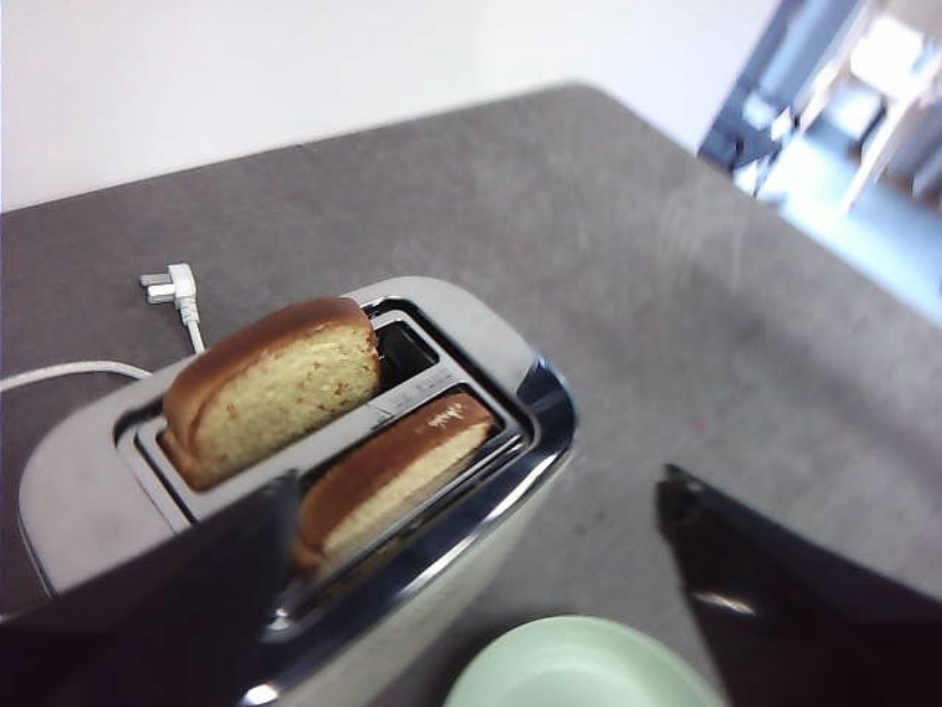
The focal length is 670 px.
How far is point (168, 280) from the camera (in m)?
0.55
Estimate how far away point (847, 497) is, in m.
0.62
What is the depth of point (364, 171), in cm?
76.9
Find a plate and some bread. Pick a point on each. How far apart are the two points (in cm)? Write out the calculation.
Plate: pixel (561, 662), depth ≈ 45.4 cm
Bread: pixel (292, 371), depth ≈ 30.9 cm
Gap in the image plane ≈ 24.5 cm
Depth gap = 45.4 - 30.9 = 14.5 cm
Total distance = sqrt(gap in the image plane^2 + depth gap^2) = sqrt(24.5^2 + 14.5^2) = 28.5 cm
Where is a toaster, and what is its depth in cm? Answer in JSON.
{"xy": [103, 494], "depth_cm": 27.8}
